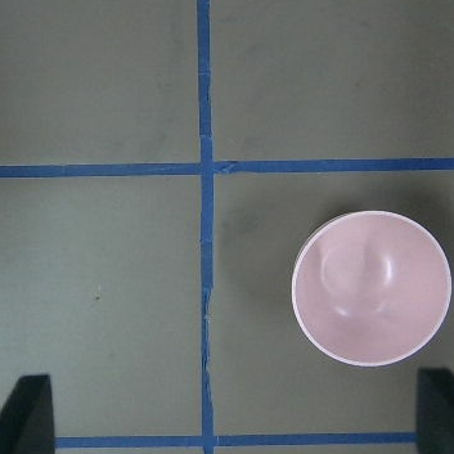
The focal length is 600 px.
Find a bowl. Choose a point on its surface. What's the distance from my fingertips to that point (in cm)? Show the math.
Where the fingertips would meet: at (231, 385), depth: about 16.0 cm
Bowl: at (371, 274), depth: about 49.5 cm
Forward = object depth - fingertip depth = 49.5 - 16.0 = 33.5 cm
Right of the fingertips: about 14.1 cm
Down from the fingertips: about 2.8 cm
Straight-line distance = sqrt(forward^2 + right^2 + down^2) = sqrt(33.5^2 + 14.1^2 + 2.8^2) = 36.5 cm
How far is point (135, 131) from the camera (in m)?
0.48
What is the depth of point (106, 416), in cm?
51.2
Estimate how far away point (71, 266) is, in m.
0.50
